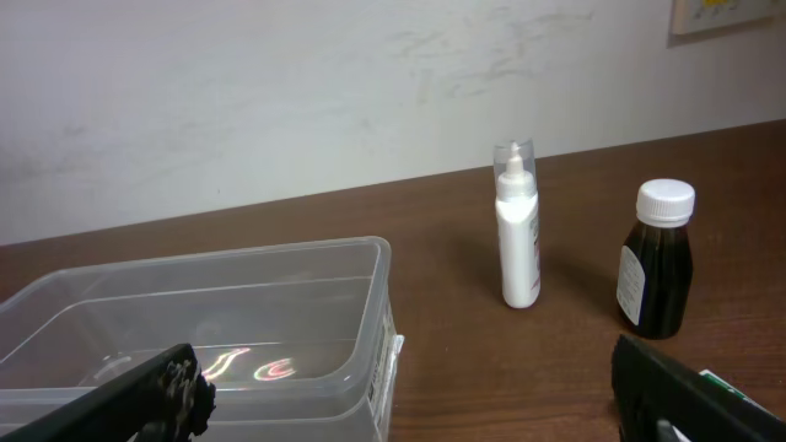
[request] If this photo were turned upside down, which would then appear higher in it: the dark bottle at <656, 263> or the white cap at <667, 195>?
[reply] the dark bottle
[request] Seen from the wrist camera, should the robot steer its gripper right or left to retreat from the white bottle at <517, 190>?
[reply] left
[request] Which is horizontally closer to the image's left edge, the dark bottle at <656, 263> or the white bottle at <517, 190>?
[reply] the white bottle
